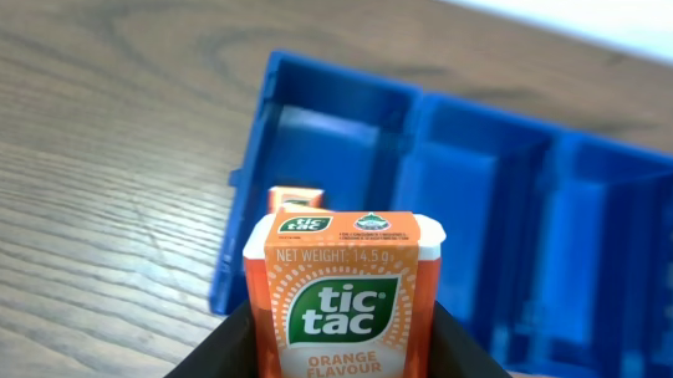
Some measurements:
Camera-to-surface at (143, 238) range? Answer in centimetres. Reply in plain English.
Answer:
That's 30.2 centimetres.
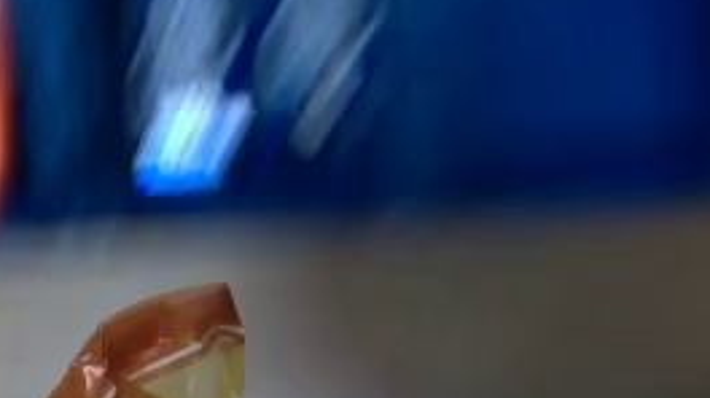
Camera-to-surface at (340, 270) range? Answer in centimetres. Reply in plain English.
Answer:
That's 30.8 centimetres.
